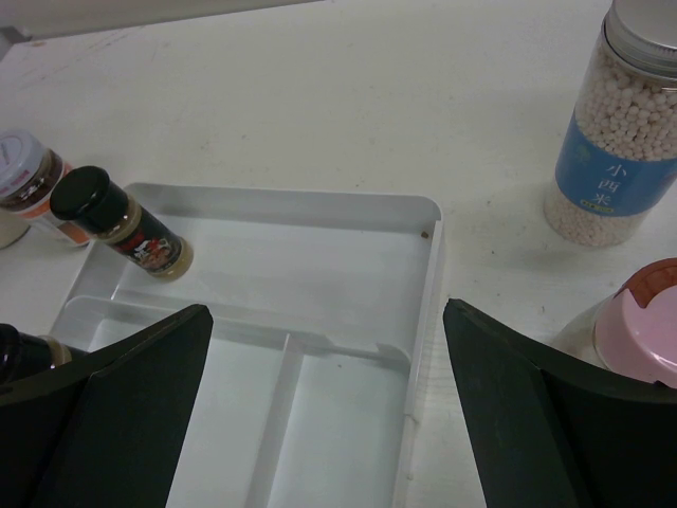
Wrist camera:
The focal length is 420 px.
Lining my fingers up with the black-capped bottle @ (88, 200) takes a sideways move of 5.8 inches left.
Lining my fingers up with the tray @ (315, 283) takes a sideways move of 0.5 inches left.
In this image, the depth of the black-capped bottle @ (88, 200) is roughly 9.9 inches.
